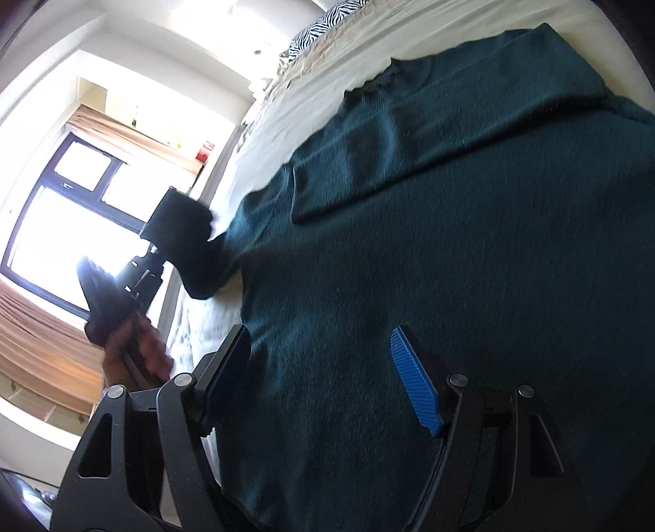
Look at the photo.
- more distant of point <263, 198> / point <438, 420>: point <263, 198>
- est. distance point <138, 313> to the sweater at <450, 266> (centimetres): 29.8
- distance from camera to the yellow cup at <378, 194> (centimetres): no yellow cup in this image
